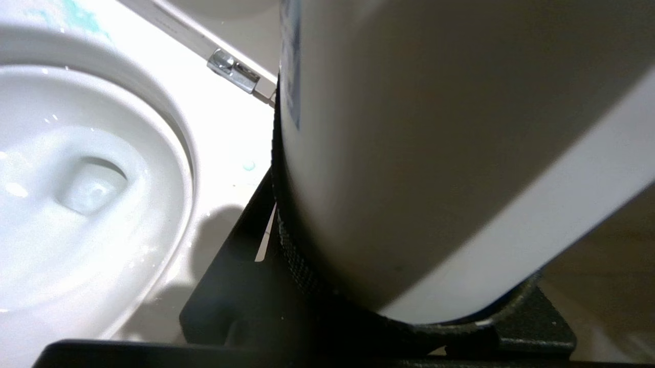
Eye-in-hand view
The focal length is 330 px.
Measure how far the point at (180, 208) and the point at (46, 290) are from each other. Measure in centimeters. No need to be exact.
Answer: 18 centimeters.
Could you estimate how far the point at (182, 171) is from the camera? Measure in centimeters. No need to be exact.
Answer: 40 centimeters.
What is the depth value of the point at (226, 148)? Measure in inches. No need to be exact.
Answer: 14 inches.
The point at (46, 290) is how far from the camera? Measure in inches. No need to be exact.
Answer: 15 inches.
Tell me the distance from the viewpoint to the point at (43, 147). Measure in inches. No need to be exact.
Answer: 16 inches.
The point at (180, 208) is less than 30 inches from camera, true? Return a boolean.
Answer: True
